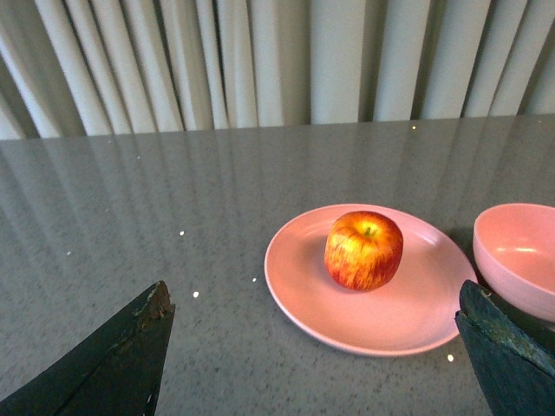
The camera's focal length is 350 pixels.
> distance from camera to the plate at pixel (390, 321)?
approximately 11.9 inches
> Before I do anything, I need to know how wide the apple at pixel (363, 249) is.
approximately 2.6 inches
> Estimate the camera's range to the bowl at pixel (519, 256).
approximately 14.1 inches
